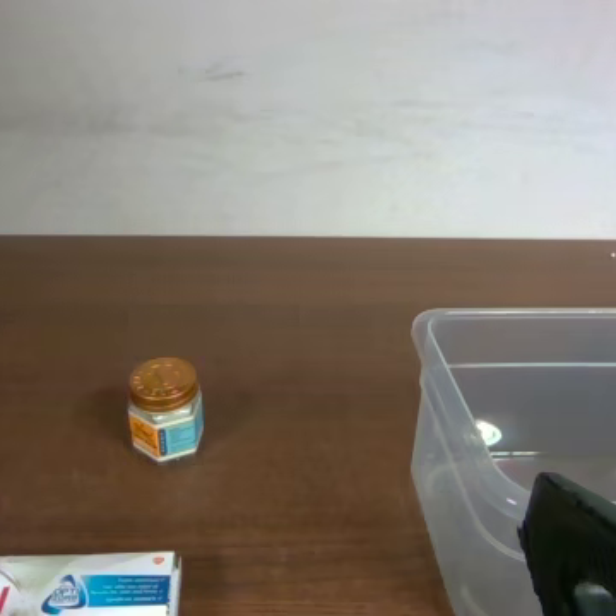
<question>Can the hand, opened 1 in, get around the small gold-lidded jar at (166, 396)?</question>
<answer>no</answer>
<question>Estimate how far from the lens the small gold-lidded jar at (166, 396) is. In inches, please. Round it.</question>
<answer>about 13 in</answer>
